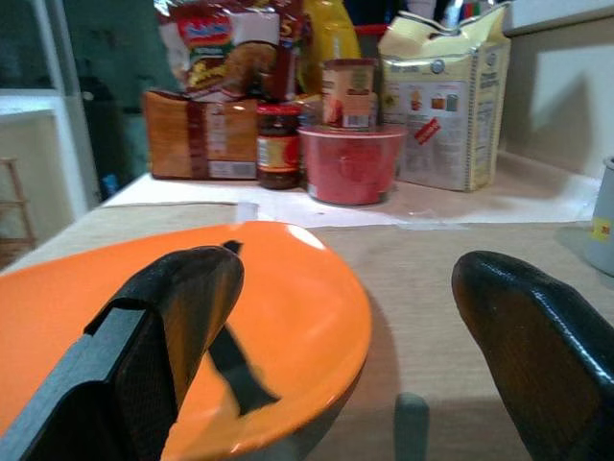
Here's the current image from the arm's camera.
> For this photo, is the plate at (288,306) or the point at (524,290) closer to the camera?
the point at (524,290)
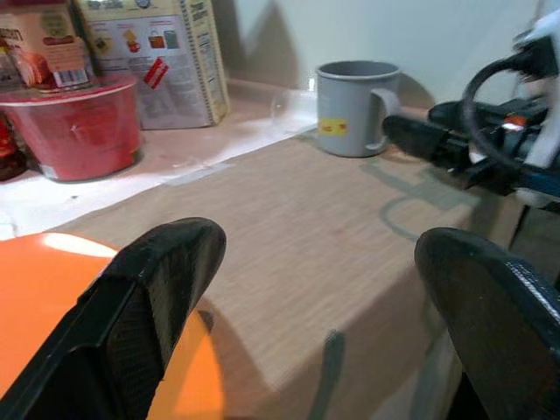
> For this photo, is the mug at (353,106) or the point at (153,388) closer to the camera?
the point at (153,388)
